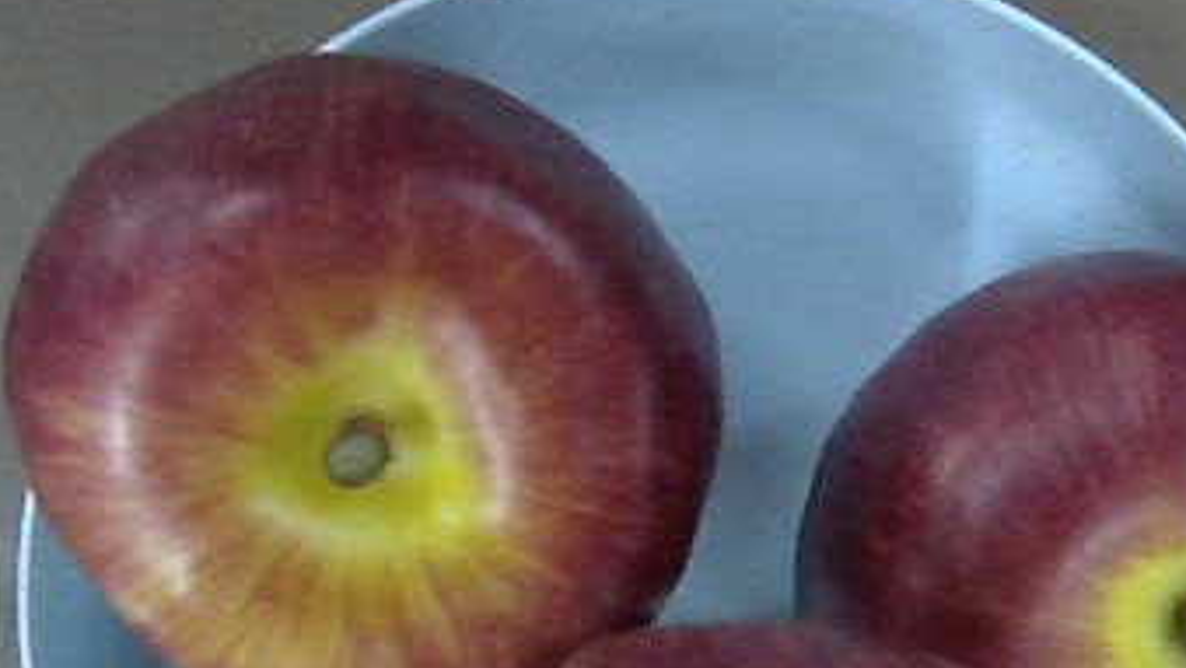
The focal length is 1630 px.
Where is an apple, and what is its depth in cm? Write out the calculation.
Position in the image: (365, 361)
Endpoints: (100, 587), (631, 193)
Span in pixels = sqrt((631 - 100)^2 + (587 - 193)^2) = 661 px
Actual span ≈ 6.8 cm
Distance from the camera = focal length * actual span / span in pixels = 1630 * 6.8 / 661 = 16.8 cm
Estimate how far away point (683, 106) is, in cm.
21.7
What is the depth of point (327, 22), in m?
0.222
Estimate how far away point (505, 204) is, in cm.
15.9
